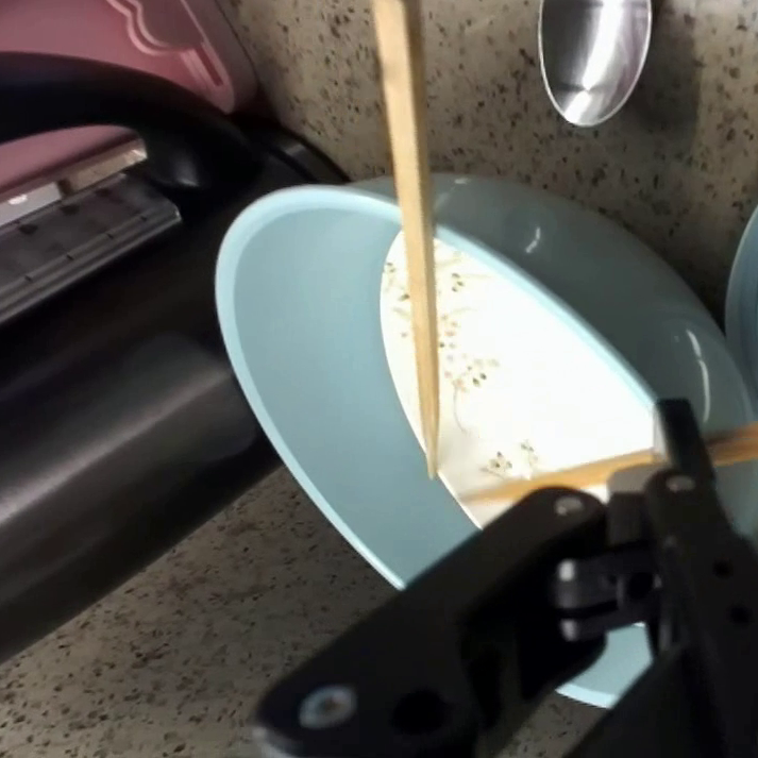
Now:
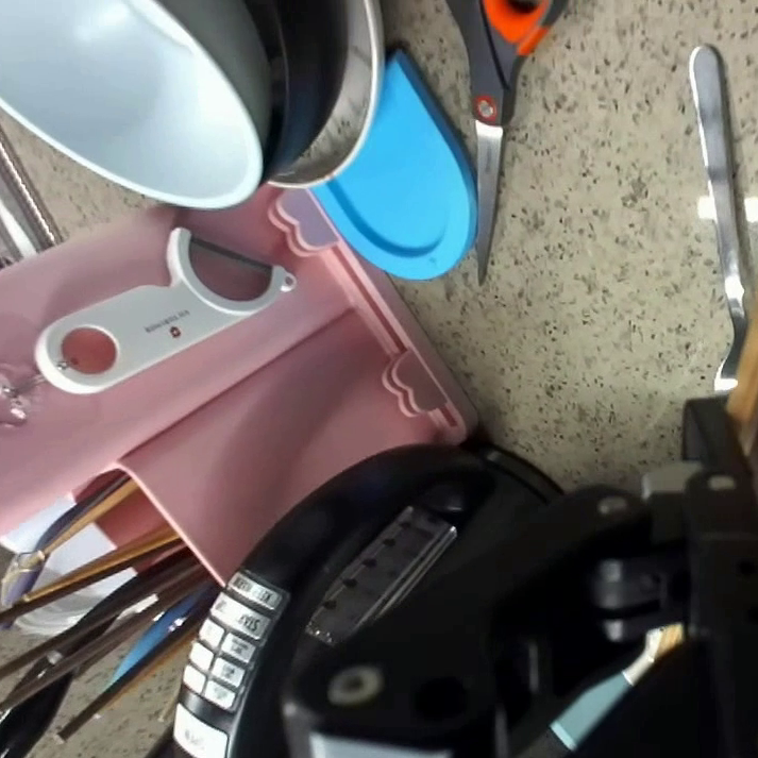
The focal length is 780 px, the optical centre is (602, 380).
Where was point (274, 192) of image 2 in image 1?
out of view
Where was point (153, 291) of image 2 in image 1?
out of view
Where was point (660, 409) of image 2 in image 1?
[476, 55]
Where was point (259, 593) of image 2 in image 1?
out of view
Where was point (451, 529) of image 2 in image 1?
[173, 210]
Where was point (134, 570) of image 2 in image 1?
out of view
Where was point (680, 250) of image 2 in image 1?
out of view
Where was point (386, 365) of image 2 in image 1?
out of view
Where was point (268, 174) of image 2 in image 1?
out of view
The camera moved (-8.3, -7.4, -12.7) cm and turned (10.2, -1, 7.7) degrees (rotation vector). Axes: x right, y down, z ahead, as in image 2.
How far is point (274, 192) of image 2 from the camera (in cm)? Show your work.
In image 1: out of view, so can't triangulate
Depth: about 43.6 cm
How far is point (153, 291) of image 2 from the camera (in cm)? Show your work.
In image 1: out of view, so can't triangulate
Depth: about 37.7 cm
